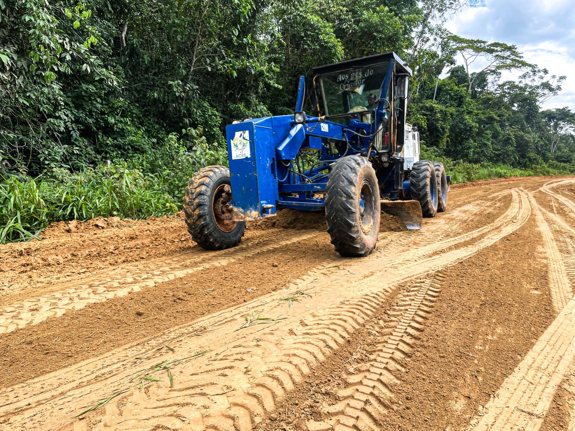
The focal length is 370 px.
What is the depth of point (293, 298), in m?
3.227
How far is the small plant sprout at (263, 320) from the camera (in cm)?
278.9
